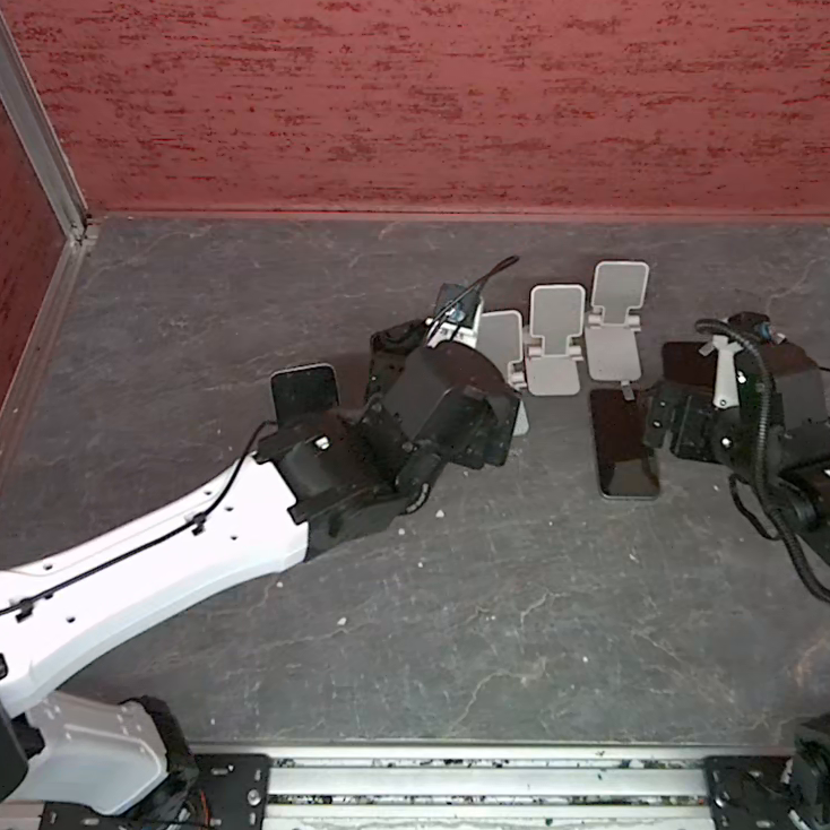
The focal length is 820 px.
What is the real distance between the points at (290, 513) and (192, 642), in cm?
45.1
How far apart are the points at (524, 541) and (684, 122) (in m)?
0.600
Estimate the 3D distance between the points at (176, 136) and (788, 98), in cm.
83.9
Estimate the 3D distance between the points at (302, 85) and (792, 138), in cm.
68.5
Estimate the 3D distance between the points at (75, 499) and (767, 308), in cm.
92.3
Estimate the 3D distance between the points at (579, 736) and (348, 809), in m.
0.229
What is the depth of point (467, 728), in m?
0.801
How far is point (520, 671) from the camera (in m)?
0.834
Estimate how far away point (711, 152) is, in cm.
117.0
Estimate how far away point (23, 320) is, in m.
1.146
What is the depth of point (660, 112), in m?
1.117
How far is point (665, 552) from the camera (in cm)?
91.2
